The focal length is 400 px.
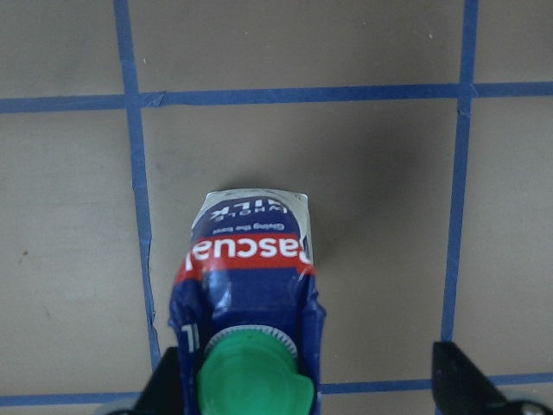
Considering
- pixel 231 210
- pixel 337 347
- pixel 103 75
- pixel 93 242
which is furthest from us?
pixel 337 347

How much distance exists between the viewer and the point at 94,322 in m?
0.32

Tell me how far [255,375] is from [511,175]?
0.27m

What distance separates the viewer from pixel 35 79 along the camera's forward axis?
27.7 centimetres

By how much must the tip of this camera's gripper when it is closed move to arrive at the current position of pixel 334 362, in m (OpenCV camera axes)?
(0.034, 0.072, 0.175)

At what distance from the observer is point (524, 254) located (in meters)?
0.32

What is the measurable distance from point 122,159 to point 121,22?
0.09 m

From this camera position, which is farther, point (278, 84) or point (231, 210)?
point (278, 84)

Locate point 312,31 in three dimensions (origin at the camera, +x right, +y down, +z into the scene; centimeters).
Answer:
(2.1, -12.0, 27.6)

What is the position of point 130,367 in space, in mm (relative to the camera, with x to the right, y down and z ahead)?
(-125, 135, 330)

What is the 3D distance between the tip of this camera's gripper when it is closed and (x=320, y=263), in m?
0.16

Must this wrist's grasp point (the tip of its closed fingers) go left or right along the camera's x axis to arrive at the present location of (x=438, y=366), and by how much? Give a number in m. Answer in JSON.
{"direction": "right", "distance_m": 0.044}

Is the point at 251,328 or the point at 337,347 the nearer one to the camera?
the point at 251,328

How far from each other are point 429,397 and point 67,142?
14.06 inches

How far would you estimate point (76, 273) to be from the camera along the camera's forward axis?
0.31 meters

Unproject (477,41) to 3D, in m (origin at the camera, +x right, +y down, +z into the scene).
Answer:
(0.138, -0.115, 0.280)

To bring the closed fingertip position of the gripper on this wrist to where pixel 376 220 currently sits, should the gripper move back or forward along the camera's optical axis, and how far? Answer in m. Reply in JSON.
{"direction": "forward", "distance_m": 0.148}

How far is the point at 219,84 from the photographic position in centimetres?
28.2

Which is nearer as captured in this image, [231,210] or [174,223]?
[231,210]

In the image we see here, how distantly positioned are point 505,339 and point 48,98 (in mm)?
402

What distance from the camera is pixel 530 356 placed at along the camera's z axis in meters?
0.34

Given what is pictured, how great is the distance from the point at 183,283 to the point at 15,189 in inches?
9.25

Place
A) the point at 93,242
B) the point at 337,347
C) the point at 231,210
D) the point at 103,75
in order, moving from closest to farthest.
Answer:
the point at 231,210
the point at 103,75
the point at 93,242
the point at 337,347

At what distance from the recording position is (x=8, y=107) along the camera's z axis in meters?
0.28

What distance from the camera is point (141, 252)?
30.8 centimetres

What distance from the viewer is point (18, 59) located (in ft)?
0.90

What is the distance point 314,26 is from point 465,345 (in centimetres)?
28.1
